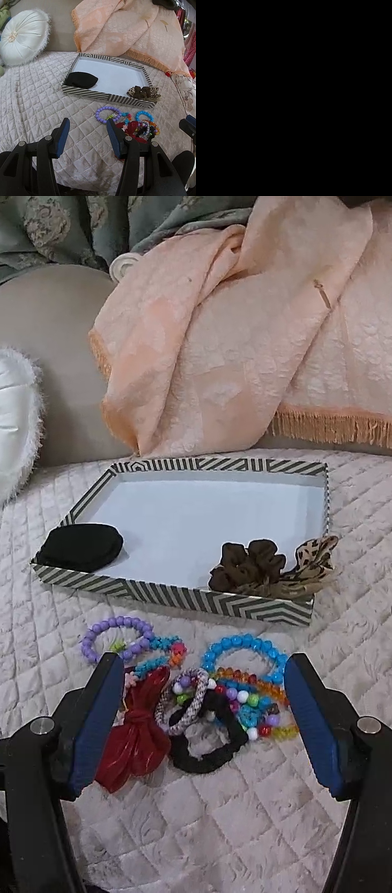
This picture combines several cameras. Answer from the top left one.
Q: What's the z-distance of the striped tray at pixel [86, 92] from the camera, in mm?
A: 275 mm
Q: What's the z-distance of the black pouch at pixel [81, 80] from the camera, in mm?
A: 288 mm
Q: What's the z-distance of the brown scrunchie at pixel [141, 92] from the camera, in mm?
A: 288 mm
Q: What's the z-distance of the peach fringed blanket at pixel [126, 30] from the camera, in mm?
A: 378 mm
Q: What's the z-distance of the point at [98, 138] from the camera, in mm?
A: 218 mm
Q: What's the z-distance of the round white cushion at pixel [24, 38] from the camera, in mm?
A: 286 mm
